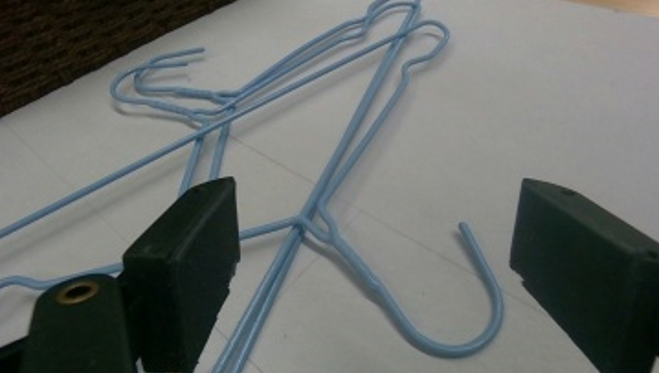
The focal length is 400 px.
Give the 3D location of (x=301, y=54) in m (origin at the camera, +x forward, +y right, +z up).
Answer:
(0.337, -0.023, 0.112)

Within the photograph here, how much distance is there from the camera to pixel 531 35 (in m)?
0.319

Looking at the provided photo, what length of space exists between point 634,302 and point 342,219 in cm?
15.6

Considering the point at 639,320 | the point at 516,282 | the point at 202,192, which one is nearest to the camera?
the point at 639,320

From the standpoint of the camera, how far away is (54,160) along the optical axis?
0.908 ft

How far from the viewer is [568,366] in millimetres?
153

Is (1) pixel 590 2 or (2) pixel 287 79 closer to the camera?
(2) pixel 287 79

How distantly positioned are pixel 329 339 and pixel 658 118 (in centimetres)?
23.8

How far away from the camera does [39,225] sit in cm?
23.7

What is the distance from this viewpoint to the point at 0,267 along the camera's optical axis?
0.220m

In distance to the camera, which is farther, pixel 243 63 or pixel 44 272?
pixel 243 63

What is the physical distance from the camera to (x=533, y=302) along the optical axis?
6.78 inches

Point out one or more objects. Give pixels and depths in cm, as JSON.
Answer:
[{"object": "basket", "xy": [68, 19], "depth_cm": 32.4}]

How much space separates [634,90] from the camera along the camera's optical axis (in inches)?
10.16

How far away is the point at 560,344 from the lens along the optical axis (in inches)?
6.27

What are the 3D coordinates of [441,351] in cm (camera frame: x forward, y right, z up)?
(16.2, 4.6, -6.7)

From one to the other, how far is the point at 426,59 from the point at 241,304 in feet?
0.742

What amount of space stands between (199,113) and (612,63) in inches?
11.87
